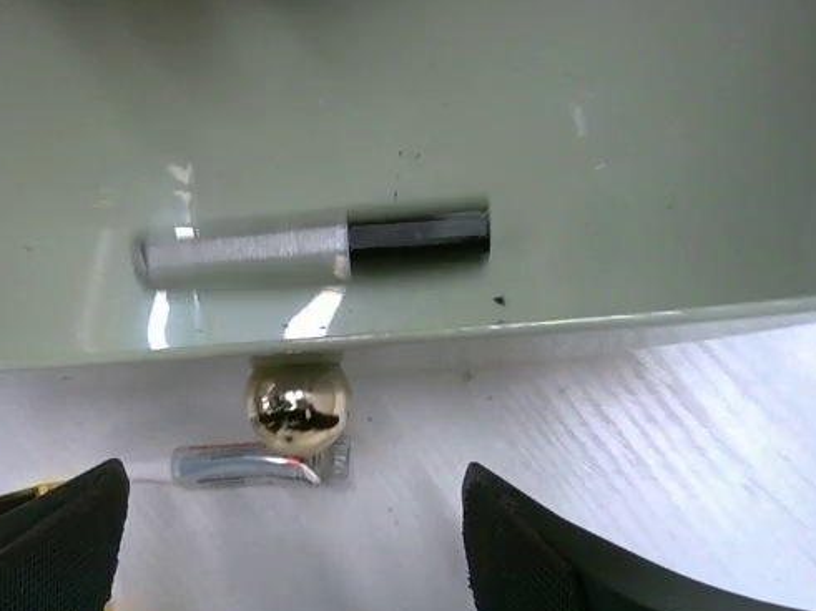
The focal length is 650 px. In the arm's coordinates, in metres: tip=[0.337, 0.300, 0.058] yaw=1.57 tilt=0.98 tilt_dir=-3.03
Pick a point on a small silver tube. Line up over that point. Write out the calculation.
Small silver tube: pixel (260, 467)
Going straight down, the gripper lands at: (323, 473)
Gap right in the picture ≈ -0.020 m
Gap up in the picture ≈ 0.001 m
Picture right, in the arm's axes = (cos(yaw), sin(yaw)) = (cos(1.57), sin(1.57)) = (0.001, 1.000)
Picture up, in the arm's axes = (-sin(yaw), cos(yaw)) = (-1.000, 0.001)
Move = gap right × picture right + gap up × picture up = -0.020 × (0.001, 1.000) + 0.001 × (-1.000, 0.001) = (-0.001, -0.020) m
Goal = tip + move = (0.337, 0.300) + (-0.001, -0.020) = (0.336, 0.280) m
Length of the move = √((-0.001)² + (-0.020)²) = 0.02002 m
Lined up before moving (within 0.02 m)? 0.02002 ≥ 0.02, so no
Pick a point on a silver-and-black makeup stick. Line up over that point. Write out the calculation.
Silver-and-black makeup stick: pixel (311, 249)
Going straight down, the gripper lands at: (323, 473)
Gap right in the picture ≈ 0.000 m
Gap up in the picture ≈ 0.059 m
Picture right, in the arm's axes = (cos(yaw), sin(yaw)) = (cos(1.57), sin(1.57)) = (0.001, 1.000)
Picture up, in the arm's axes = (-sin(yaw), cos(yaw)) = (-1.000, 0.001)
Move = gap right × picture right + gap up × picture up = 0.000 × (0.001, 1.000) + 0.059 × (-1.000, 0.001) = (-0.059, 0.000) m
Goal = tip + move = (0.337, 0.300) + (-0.059, 0.000) = (0.278, 0.300) m
Length of the move = √((-0.059)² + 0.000²) = 0.059 m
Lined up before moving (within 0.02 m)? 0.059 ≥ 0.02, so no
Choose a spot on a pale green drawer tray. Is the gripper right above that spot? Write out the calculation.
Pale green drawer tray: pixel (617, 145)
Going straight down, the gripper lands at: (323, 473)
Gap right in the picture ≈ 0.080 m
Gap up in the picture ≈ 0.086 m
Picture right, in the arm's axes = (cos(yaw), sin(yaw)) = (cos(1.57), sin(1.57)) = (0.001, 1.000)
Picture up, in the arm's axes = (-sin(yaw), cos(yaw)) = (-1.000, 0.001)
Move = gap right × picture right + gap up × picture up = 0.080 × (0.001, 1.000) + 0.086 × (-1.000, 0.001) = (-0.086, 0.080) m
Goal = tip + move = (0.337, 0.300) + (-0.086, 0.080) = (0.251, 0.380) m
Length of the move = √((-0.086)² + 0.080²) = 0.117 m
Lined up (within 0.02 m)? 0.117 ≥ 0.02, so no
